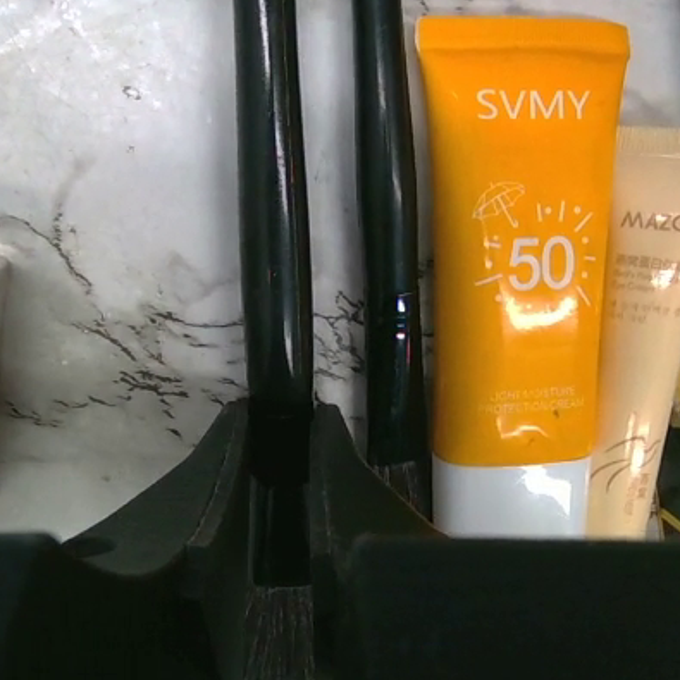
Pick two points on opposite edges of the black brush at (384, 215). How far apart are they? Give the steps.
Real size: about 1.1 cm
Opposite edges: (359, 216), (414, 214)
Size in pixels = sqrt((414 - 359)^2 + (216 - 214)^2) = 55 px
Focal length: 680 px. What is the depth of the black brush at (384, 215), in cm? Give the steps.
Depth = focal length * real size / size in pixels = 680 * 1.1 / 55 = 13.6 cm
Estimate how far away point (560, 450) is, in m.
0.143
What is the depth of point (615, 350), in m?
0.146
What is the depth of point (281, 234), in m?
0.129
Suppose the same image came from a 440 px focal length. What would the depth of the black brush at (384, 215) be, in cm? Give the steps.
Depth = focal length * real size / size in pixels = 440 * 1.1 / 55 = 8.8 cm
